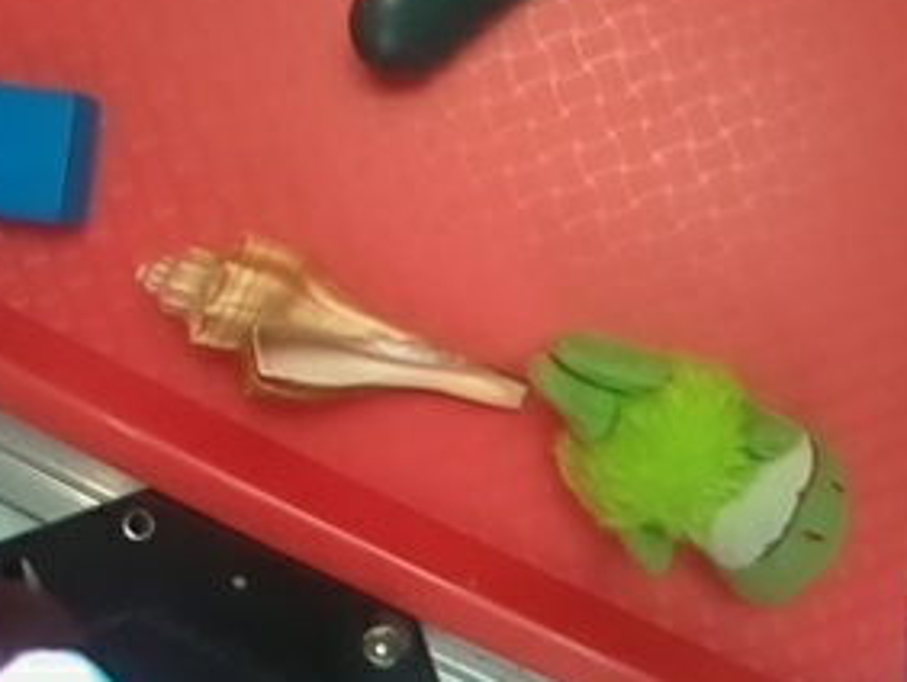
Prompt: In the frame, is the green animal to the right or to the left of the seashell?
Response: right

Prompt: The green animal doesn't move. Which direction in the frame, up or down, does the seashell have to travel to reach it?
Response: down

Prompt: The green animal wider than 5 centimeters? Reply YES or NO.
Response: NO.

